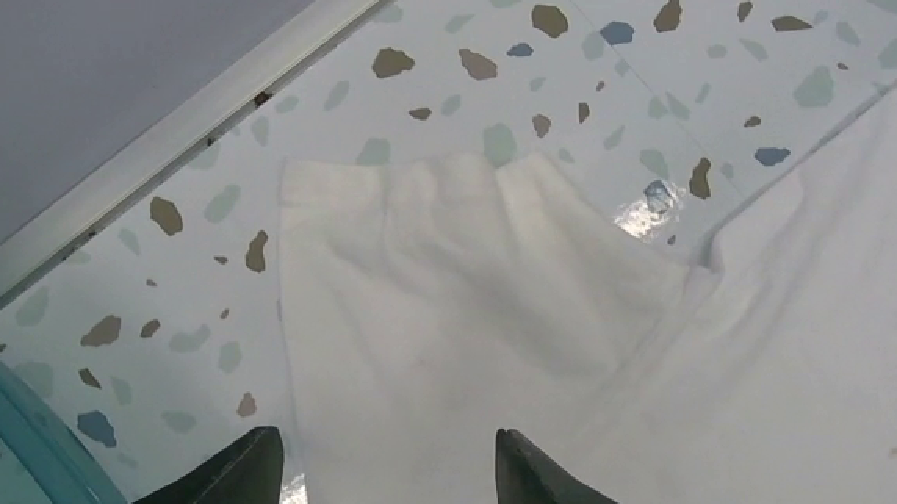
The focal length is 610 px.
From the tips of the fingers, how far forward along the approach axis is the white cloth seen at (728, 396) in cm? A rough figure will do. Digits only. 8
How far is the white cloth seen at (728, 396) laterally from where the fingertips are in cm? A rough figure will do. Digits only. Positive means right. 15
